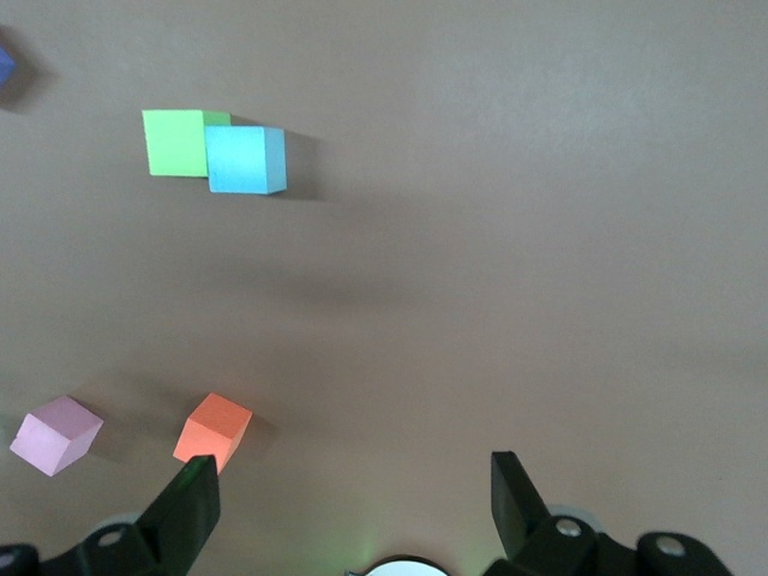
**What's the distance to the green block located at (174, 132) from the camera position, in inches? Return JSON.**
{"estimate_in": 17.1}

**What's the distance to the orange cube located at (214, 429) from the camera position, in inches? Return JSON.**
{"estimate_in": 21.3}

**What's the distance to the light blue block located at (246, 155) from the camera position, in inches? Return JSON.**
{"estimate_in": 17.0}

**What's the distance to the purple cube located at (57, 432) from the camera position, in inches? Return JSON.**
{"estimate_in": 22.4}

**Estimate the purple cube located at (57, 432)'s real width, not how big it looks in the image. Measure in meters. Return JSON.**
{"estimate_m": 0.089}

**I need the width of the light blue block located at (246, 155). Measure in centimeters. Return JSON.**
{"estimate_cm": 7.5}

